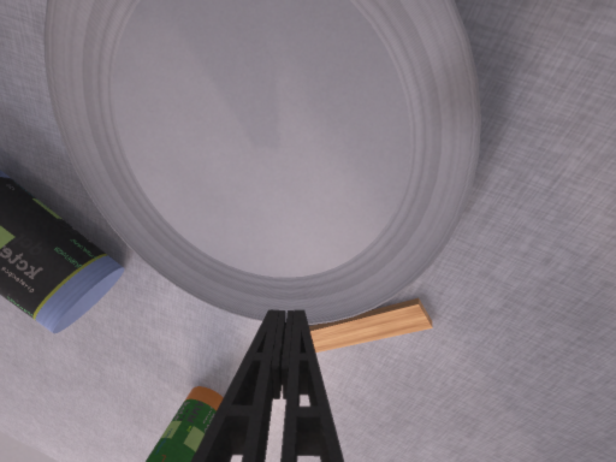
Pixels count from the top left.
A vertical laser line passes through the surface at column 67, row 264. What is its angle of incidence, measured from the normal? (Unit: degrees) Approximately 79 deg
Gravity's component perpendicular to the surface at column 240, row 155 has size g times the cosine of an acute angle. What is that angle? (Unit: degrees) Approximately 0 deg
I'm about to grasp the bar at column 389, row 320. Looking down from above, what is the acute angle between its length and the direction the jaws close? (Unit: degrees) Approximately 33 deg
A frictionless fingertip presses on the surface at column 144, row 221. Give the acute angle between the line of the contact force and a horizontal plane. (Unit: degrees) Approximately 61 deg
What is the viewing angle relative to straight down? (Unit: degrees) Approximately 35 deg
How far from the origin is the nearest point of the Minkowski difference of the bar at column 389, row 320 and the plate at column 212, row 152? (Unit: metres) Approximately 0.019 m
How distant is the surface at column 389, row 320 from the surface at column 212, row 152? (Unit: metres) Approximately 0.160 m
